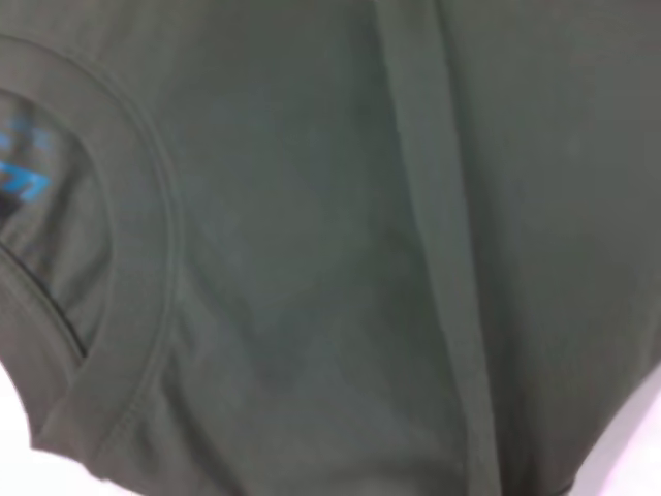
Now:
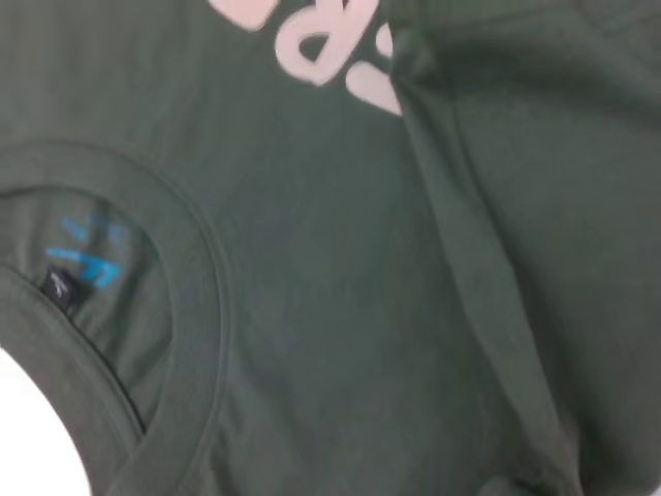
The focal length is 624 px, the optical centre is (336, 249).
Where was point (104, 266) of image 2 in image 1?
[31, 176]
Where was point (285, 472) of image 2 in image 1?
[242, 393]
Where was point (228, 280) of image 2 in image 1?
[173, 189]
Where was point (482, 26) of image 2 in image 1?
out of view
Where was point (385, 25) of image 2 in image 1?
out of view
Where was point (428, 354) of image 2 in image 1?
[394, 264]
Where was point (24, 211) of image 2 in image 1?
out of view
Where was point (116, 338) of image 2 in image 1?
[48, 256]
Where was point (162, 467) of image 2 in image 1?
[107, 393]
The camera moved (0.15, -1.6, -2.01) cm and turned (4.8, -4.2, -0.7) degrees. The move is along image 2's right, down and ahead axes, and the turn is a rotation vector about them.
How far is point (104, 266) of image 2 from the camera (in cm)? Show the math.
In image 1: (31, 176)
Lens distortion: small
With the camera's turn undone = (31, 176) rotated by (-4.8, 4.2, 0.7) degrees = (88, 227)
Shift in y = 227 − 266 = -39 px
Pixels from centre = 227 − 249 = -22 px
Depth = (focal length × move down − pixels from centre × move ahead) / shift = (624 × (-1.6) − (-22) × (-2.01)) / (-39) = (-998.4 − 44.22) / (-39) = -1042.62 / (-39) = 26.7 cm
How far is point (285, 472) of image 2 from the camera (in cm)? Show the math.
In image 1: (242, 393)
Lens distortion: small
With the camera's turn undone = (242, 393) rotated by (-4.8, 4.2, 0.7) degrees = (285, 447)
Shift in y = 447 − 472 = -25 px
Pixels from centre = 447 − 249 = 198 px
Depth = (focal length × move down − pixels from centre × move ahead) / shift = (624 × (-1.6) − 198 × (-2.01)) / (-25) = (-998.4 − (-397.98)) / (-25) = -600.42 / (-25) = 24.0 cm
